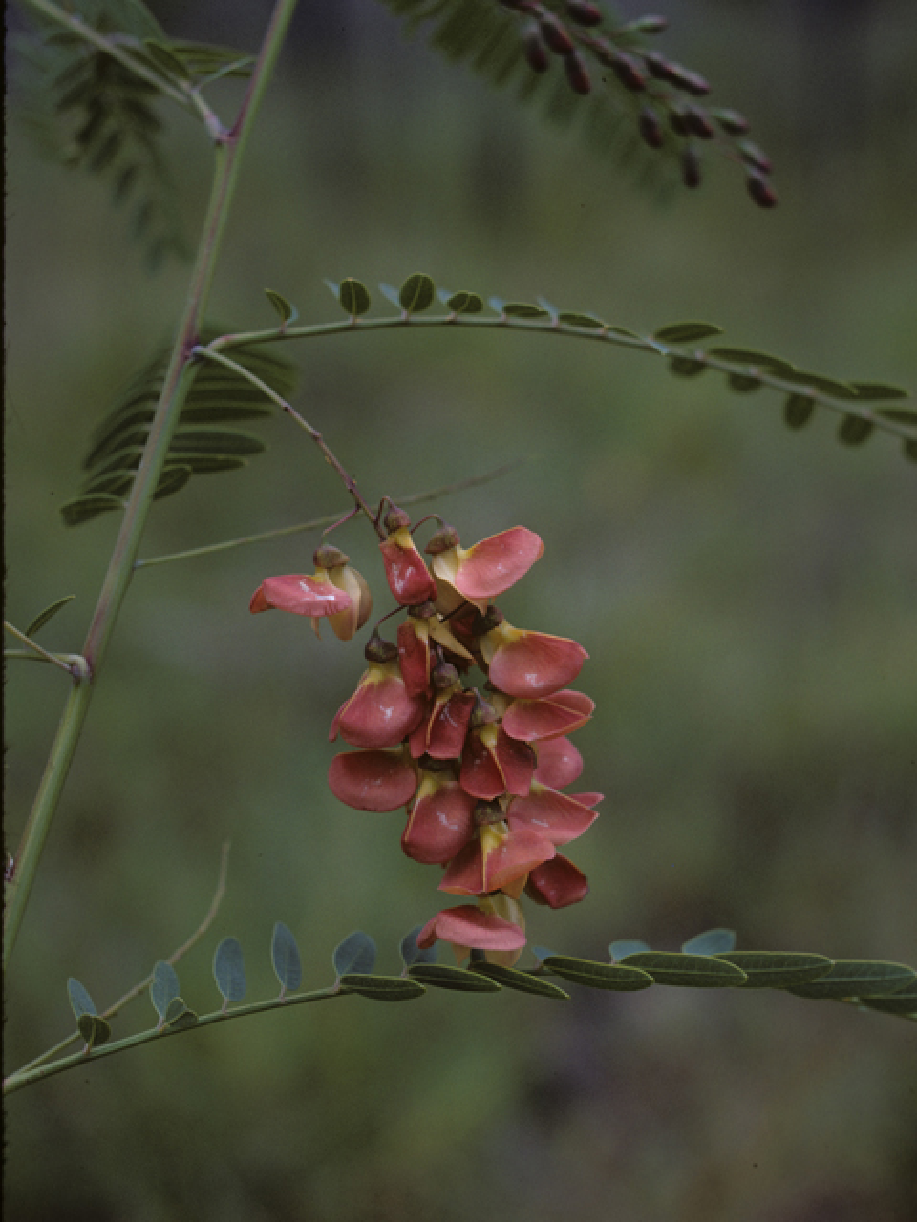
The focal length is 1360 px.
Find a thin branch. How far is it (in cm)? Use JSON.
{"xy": [325, 520], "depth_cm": 24.8}
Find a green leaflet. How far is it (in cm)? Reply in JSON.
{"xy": [686, 969], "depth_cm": 23.1}
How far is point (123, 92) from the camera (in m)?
0.354
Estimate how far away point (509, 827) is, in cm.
22.8
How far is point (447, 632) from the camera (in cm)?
23.2
